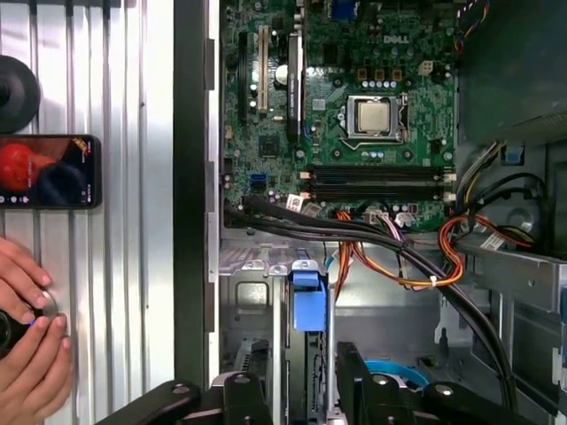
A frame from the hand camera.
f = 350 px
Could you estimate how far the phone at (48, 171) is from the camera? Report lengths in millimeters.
I'd estimate 369 mm.
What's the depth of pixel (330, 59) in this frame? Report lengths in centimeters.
I'd say 36.4 cm.
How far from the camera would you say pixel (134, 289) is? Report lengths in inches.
The depth is 15.3 in.
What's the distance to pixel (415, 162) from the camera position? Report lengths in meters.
The depth is 0.368 m.
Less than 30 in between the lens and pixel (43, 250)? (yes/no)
Yes
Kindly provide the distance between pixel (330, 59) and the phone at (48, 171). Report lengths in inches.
Somewhere around 12.7 in.
